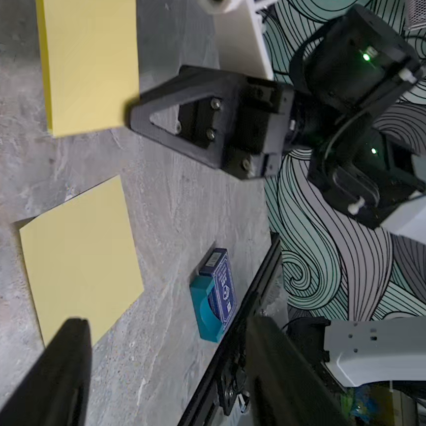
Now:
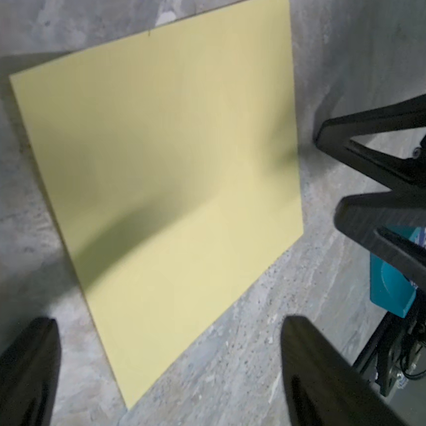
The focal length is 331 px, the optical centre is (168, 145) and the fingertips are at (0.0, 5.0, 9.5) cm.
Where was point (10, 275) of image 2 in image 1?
[10, 308]
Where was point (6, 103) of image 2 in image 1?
[14, 238]
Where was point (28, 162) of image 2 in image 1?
[19, 260]
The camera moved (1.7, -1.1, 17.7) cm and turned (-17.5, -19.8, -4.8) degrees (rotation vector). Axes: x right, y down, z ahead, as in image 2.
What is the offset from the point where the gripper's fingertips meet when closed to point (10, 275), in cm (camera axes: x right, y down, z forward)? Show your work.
In image 1: (10, 308)
Lens distortion: small
With the camera's turn undone = (10, 308) rotated by (17.5, 19.8, 4.8) degrees = (136, 179)
Parallax in x = 136 - 10 = 126 px
Pixels from centre = 136 - 168 = -32 px
Depth = (focal length * move right - pixels from centre * move ahead) / parallax = (331 * 1.7 - (-32) * 17.7) / 126 = (562.7 - (-566.4)) / 126 = 1129.1 / 126 = 9.0 cm
Right of the camera: about -4.3 cm
Down from the camera: about 3.3 cm
From the fingertips = (right, down, depth) - fingertips = (-4.3, 3.3, 9.0) - (0.0, 5.0, 9.5) = (-4.3, -1.7, -0.5) cm
Is that point where the fingertips would close? no
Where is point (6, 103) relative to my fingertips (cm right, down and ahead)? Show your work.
In image 1: (14, 238)
Lens distortion: small
With the camera's turn undone = (14, 238) rotated by (17.5, 19.8, 4.8) degrees = (139, 123)
Parallax in x = 139 - 6 = 133 px
Pixels from centre = 139 - 168 = -29 px
Depth = (focal length * move right - pixels from centre * move ahead) / parallax = (331 * 1.7 - (-29) * 17.7) / 133 = (562.7 - (-513.3)) / 133 = 1076 / 133 = 8.1 cm
Right of the camera = (x - centre x) * depth / focal length = (6 - 168) * 8.1 / 331 = -4.0 cm
Down from the camera = (y - centre y) * depth / focal length = (103 - 145) * 8.1 / 331 = -1.0 cm
From the fingertips = (right, down, depth) - fingertips = (-4.0, -1.0, 8.1) - (0.0, 5.0, 9.5) = (-4.0, -6.0, -1.4) cm
Is that point where the fingertips would close? no
